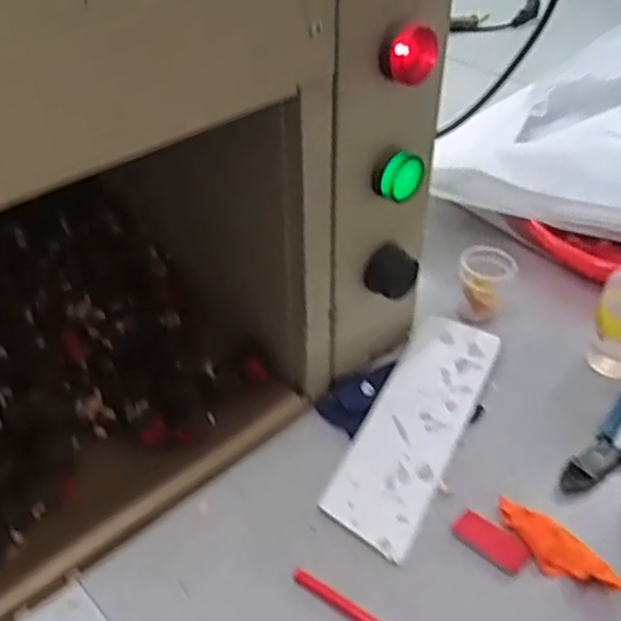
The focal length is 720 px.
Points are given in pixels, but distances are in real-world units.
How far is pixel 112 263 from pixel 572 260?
13.65 inches

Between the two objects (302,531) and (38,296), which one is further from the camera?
(38,296)

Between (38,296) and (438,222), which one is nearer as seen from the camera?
(38,296)

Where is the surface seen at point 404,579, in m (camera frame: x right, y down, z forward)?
(0.048, 0.138, 0.368)

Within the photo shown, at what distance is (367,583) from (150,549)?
0.117 m

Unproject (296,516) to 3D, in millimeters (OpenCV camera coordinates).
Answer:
(-8, 114, 397)

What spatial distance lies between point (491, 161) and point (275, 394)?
1.111ft

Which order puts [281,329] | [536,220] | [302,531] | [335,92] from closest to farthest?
1. [335,92]
2. [302,531]
3. [281,329]
4. [536,220]

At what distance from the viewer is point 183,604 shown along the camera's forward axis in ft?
1.184

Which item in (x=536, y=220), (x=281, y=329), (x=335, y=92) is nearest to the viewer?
(x=335, y=92)

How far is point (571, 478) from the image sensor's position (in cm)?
41.4

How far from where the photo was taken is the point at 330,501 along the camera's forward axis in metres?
0.404

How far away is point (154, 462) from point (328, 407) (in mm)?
115

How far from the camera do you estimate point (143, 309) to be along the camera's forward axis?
485mm

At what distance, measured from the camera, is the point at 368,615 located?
349mm

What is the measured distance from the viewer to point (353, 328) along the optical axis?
458 mm

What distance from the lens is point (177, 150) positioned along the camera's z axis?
43.3cm

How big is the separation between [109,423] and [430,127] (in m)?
0.252

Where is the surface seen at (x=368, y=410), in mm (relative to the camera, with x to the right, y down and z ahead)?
(37, 64, 455)

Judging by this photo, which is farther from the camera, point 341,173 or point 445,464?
point 445,464

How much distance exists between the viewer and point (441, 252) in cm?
61.6

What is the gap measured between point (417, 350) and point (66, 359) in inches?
8.99

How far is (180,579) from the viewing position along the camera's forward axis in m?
0.371
